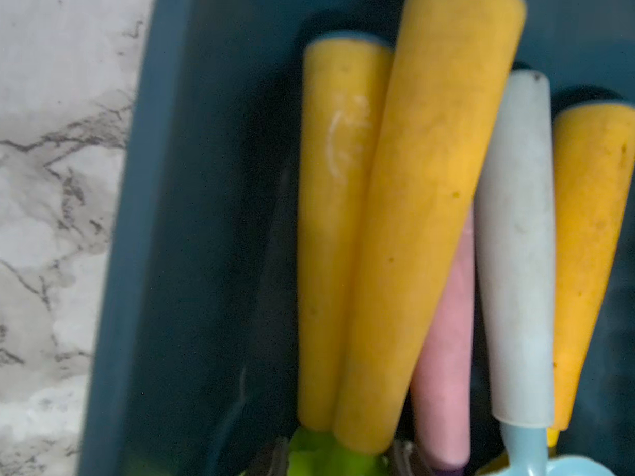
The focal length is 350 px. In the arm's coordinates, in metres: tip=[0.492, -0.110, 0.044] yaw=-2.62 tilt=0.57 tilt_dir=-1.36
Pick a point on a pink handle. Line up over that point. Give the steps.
Pink handle: at (447, 375)
Going straight down, the gripper lands at: (336, 459)
Error right in the picture ≈ 0.033 m
Error up in the picture ≈ 0.021 m
Picture right, in the arm's axes = (cos(yaw), sin(yaw)) = (cos(-2.62), sin(-2.62)) = (-0.867, -0.498)
Picture up, in the arm's axes = (-sin(yaw), cos(yaw)) = (0.498, -0.867)
Move = error right · picture right + error up · picture up = 0.033 · (-0.867, -0.498) + 0.021 · (0.498, -0.867) = (-0.018, -0.035) m
New position = tip + move = (0.492, -0.110) + (-0.018, -0.035) = (0.474, -0.145) m
Distance to move = √((-0.018)² + (-0.035)²) = 0.039 m
Lined up before the move (within 0.02 m)? 0.039 ≥ 0.02, so no
